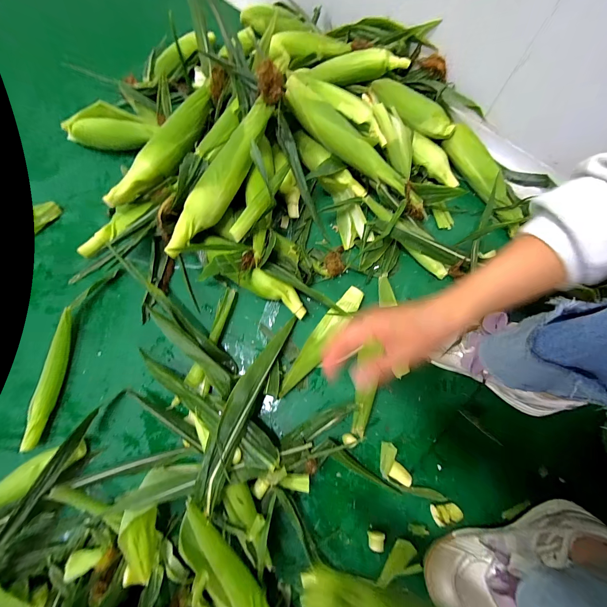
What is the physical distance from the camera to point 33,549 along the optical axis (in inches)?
15.59

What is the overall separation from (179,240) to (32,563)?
0.495m

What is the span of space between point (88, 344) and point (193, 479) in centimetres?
30.9

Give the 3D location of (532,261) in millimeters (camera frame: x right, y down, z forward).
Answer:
(204, -38, 249)

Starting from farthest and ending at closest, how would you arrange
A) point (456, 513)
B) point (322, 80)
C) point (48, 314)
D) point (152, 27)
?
point (152, 27) > point (322, 80) > point (48, 314) > point (456, 513)

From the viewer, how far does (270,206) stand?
0.442 metres

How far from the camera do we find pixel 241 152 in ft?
1.482

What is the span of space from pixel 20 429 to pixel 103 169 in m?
0.521

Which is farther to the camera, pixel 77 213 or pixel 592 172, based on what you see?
pixel 77 213

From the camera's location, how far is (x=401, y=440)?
1.416 feet

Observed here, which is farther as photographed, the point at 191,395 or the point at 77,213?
the point at 77,213

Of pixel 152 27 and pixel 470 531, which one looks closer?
pixel 470 531

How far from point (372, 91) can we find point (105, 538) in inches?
34.67

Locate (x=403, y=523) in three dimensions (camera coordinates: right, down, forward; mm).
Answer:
(143, 315, 399)

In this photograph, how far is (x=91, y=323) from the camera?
0.501 m

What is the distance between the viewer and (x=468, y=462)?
0.421 meters

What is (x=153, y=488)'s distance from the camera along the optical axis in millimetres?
368

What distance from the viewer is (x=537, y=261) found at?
0.812ft

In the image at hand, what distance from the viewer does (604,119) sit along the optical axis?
0.477 m

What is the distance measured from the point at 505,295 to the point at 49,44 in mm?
1431

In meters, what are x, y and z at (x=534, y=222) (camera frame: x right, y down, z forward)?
(0.215, -0.076, 0.260)

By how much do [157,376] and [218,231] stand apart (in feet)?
0.869

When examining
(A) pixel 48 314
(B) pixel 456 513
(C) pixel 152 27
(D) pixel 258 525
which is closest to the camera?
(D) pixel 258 525
